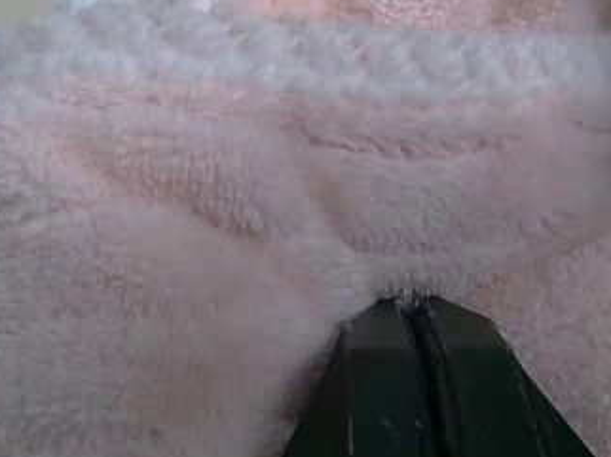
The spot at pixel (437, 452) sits 2.6 in from the camera.
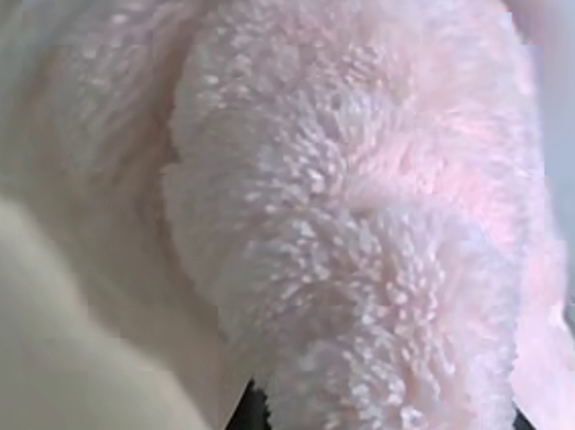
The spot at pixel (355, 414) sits 2.4 in from the camera.
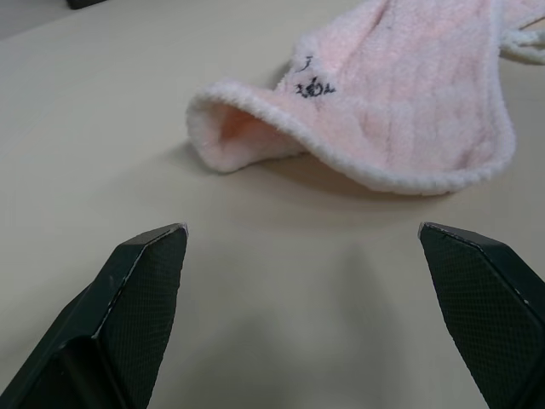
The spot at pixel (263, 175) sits 6.5 in from the camera.
